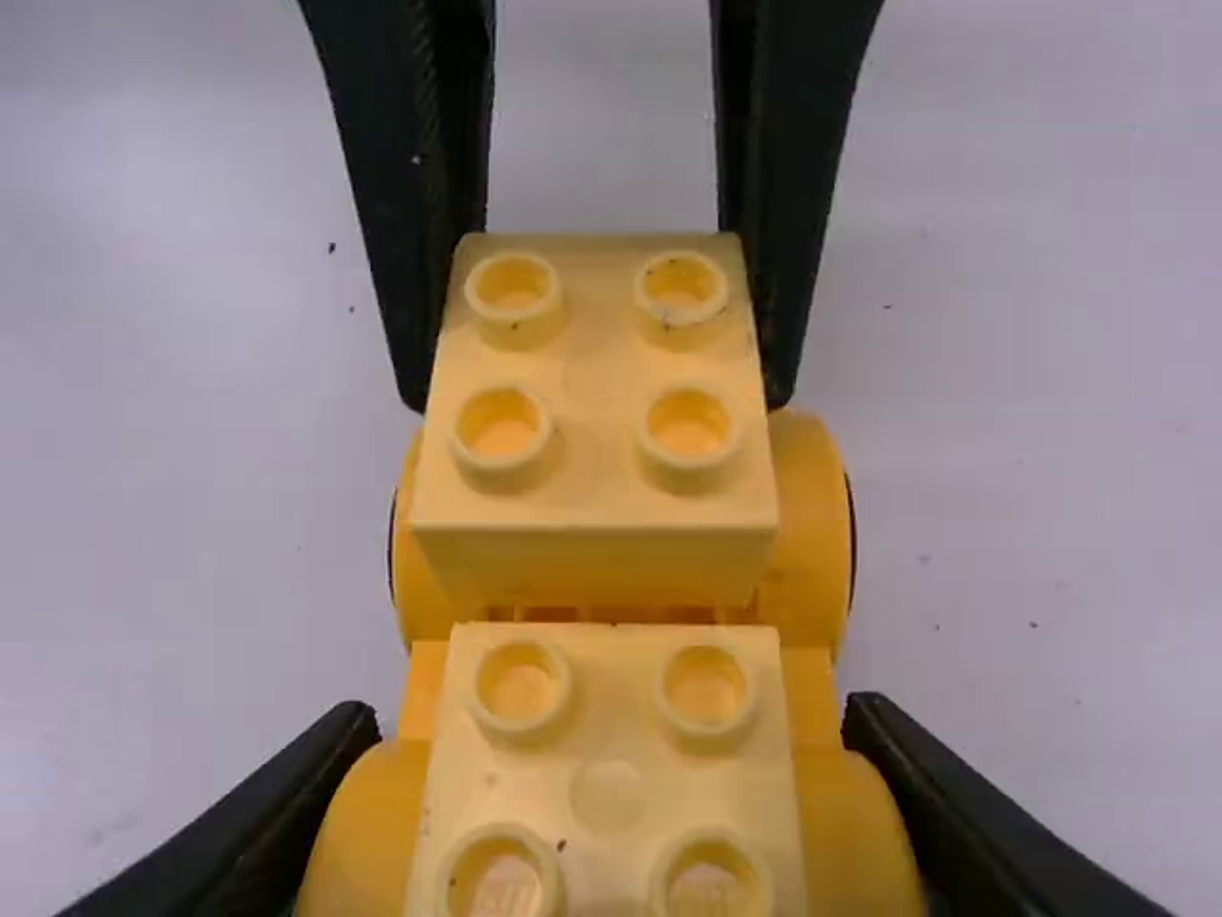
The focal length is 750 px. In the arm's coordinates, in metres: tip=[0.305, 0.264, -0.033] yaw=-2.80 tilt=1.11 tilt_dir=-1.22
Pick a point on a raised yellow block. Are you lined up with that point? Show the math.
Raised yellow block: at (596, 383)
Spot straight below the gripper: (618, 742)
Gap right in the image ≈ -0.001 m
Gap up in the image ≈ 0.018 m
Image right, in the arm's axes = (cos(yaw), sin(yaw)) = (cos(-2.80), sin(-2.80)) = (-0.942, -0.335)
Image up, in the arm's axes = (-sin(yaw), cos(yaw)) = (0.335, -0.942)
Move = gap right * image right + gap up * image up = -0.001 * (-0.942, -0.335) + 0.018 * (0.335, -0.942) = (0.007, -0.017) m
Goal = tip + move = (0.305, 0.264) + (0.007, -0.017) = (0.312, 0.247) m
Length of the move = sqrt(0.007^2 + (-0.017)^2) = 0.018 m
Lined up (within 0.02 m)? 0.018 < 0.02, so yes
